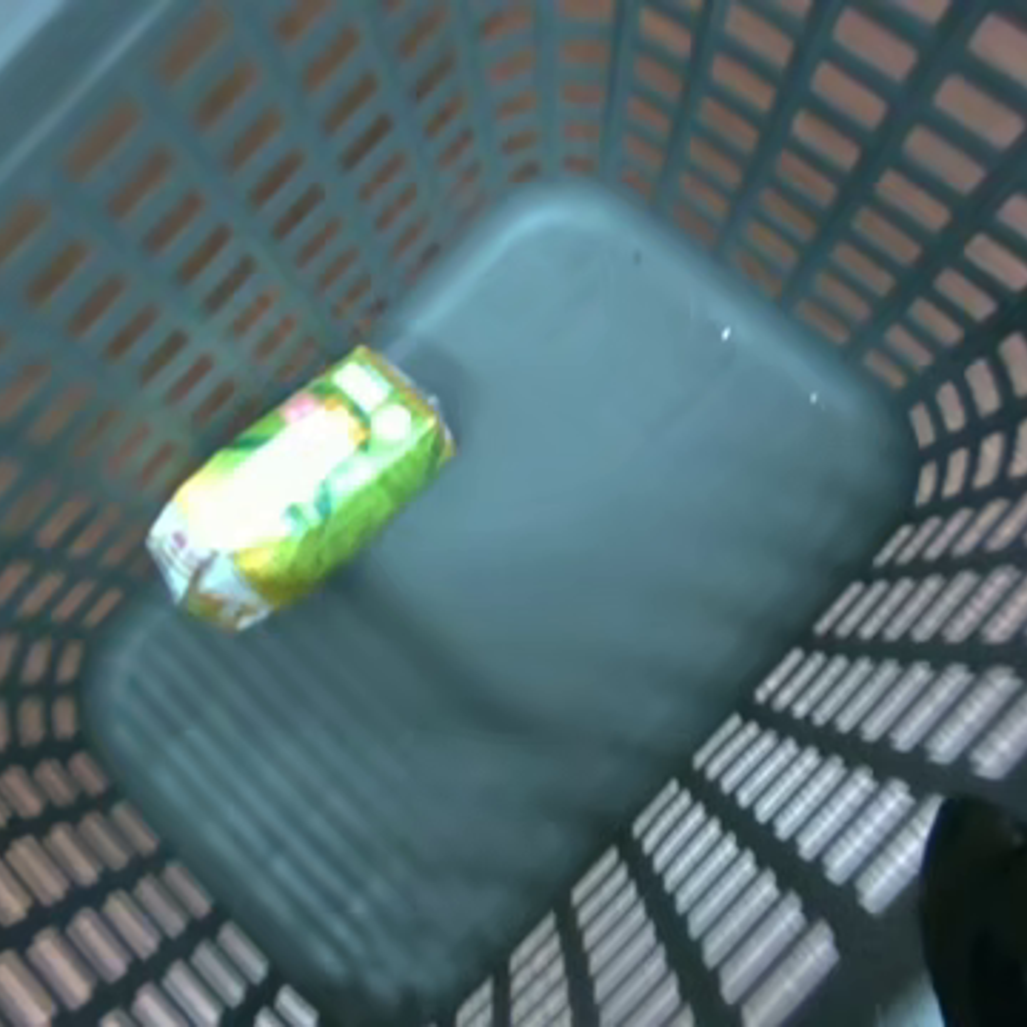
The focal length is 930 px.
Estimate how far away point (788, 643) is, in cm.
39.0
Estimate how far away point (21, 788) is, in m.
0.364
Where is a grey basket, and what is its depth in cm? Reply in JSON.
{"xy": [577, 797], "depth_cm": 39.7}
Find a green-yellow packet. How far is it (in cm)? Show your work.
Position in the image: (292, 497)
Opposite edges: (171, 594), (424, 395)
Apparent size = sqrt((424 - 171)**2 + (594 - 395)**2) = 322 px
True size ~ 14.2 cm
Depth = focal length * true size / apparent size = 930 * 14.2 / 322 = 41.0 cm
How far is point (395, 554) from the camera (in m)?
0.430
